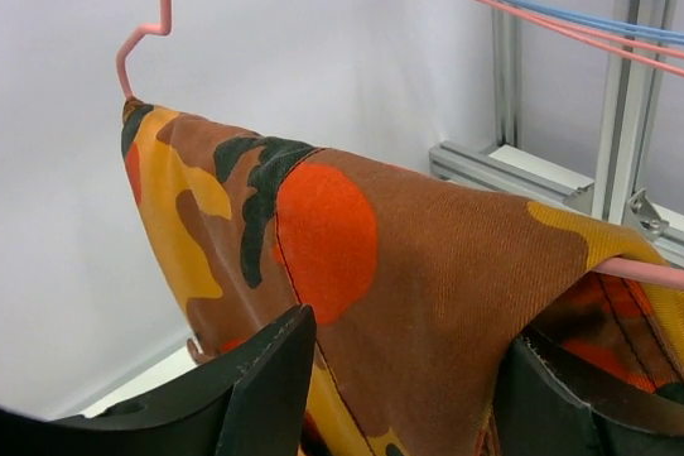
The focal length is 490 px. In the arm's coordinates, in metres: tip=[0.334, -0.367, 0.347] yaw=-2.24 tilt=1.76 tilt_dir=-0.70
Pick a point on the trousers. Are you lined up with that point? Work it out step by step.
Trousers: at (414, 253)
Going straight down, the gripper lands at: (397, 316)
Offset right in the image ~ 0.009 m
Offset up in the image ~ 0.003 m
Image right, in the arm's axes = (cos(yaw), sin(yaw)) = (cos(-2.24), sin(-2.24)) = (-0.620, -0.784)
Image up, in the arm's axes = (-sin(yaw), cos(yaw)) = (0.784, -0.620)
Move = offset right * image right + offset up * image up = 0.009 * (-0.620, -0.784) + 0.003 * (0.784, -0.620) = (-0.003, -0.009) m
Goal = tip + move = (0.334, -0.367) + (-0.003, -0.009) = (0.331, -0.376) m
Length of the move = sqrt((-0.003)**2 + (-0.009)**2) = 0.009 m
Lined up (within 0.02 m)? 0.009 < 0.02, so yes
